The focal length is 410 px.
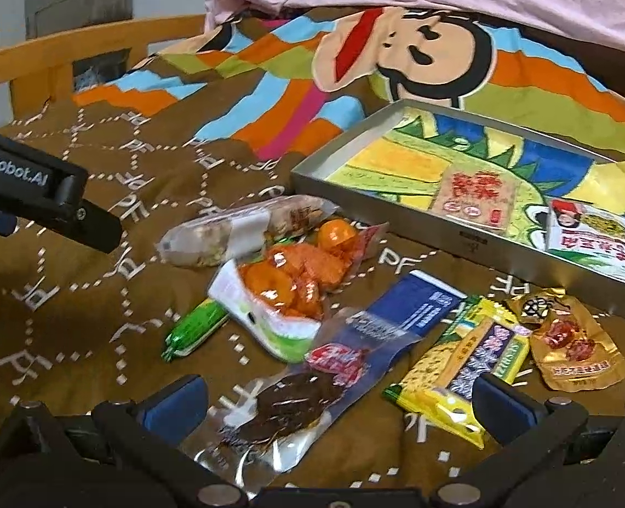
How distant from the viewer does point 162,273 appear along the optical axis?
0.275 meters

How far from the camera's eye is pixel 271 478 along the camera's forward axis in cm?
16.5

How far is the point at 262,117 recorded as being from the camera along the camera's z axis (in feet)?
1.710

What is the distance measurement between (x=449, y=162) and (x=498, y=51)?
0.934 ft

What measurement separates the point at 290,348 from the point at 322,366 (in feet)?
0.098

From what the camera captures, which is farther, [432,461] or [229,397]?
[229,397]

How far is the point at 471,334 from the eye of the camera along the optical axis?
0.230 m

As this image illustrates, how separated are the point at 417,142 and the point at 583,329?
0.341 meters

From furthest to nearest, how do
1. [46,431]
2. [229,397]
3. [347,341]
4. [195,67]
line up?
[195,67], [347,341], [229,397], [46,431]

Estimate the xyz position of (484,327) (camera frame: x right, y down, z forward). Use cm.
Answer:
(10.7, 4.5, 23.6)

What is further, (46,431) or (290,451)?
(290,451)

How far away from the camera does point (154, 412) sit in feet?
0.301

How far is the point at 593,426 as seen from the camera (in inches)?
2.78

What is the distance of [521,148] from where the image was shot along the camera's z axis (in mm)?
468

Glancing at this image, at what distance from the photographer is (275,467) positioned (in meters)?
0.168

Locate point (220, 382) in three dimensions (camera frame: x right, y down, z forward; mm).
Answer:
(-51, 69, 212)

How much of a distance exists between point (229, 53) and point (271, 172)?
1.451 feet

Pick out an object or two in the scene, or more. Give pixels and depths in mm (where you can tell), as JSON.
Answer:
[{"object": "green stick", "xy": [196, 331], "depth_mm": 231}, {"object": "gold packet", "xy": [574, 347], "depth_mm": 215}, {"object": "yellow packet", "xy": [467, 366], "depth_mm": 208}, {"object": "orange candy bag", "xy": [292, 284], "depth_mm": 261}, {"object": "shallow metal tray", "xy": [472, 238], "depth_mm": 305}, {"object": "clear nut bar", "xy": [248, 235]}]
